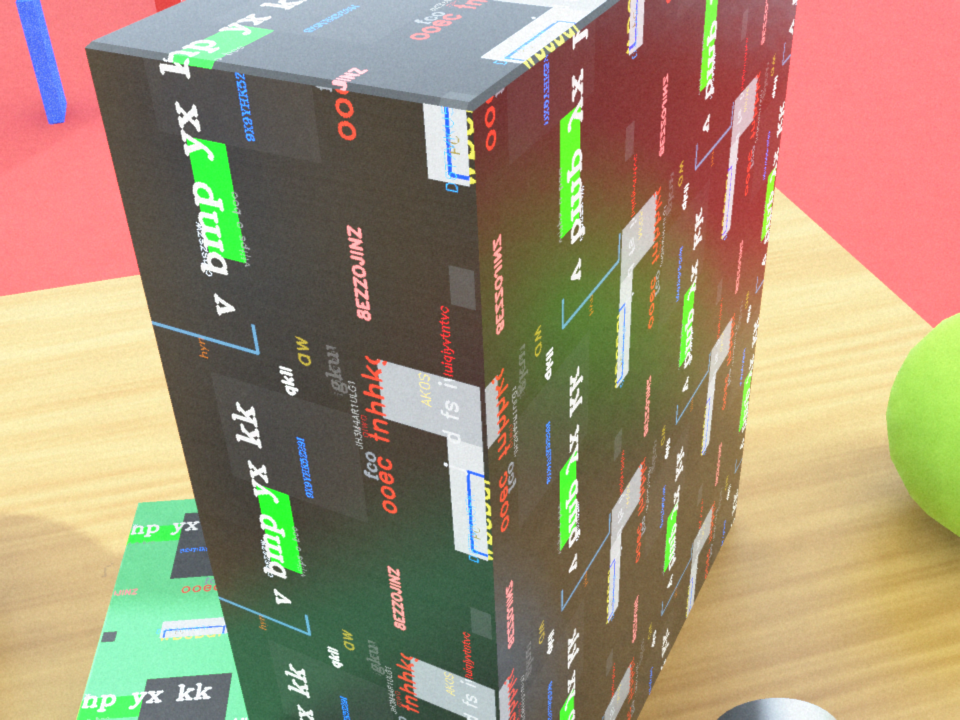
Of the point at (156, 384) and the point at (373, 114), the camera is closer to the point at (373, 114).
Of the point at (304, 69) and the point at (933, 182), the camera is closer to the point at (304, 69).
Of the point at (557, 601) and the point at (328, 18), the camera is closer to the point at (328, 18).
